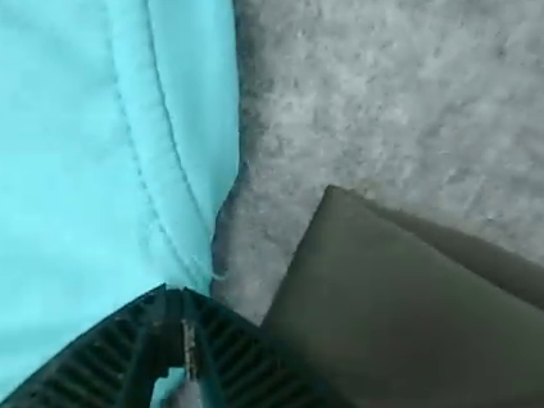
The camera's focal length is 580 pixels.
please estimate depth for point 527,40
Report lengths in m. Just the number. 0.138
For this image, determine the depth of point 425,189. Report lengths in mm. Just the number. 142
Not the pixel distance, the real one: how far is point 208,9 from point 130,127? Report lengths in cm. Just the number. 2.9
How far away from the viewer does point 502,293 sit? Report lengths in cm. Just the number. 13.4
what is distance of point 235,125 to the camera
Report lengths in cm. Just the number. 12.6
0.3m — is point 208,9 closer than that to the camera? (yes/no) yes
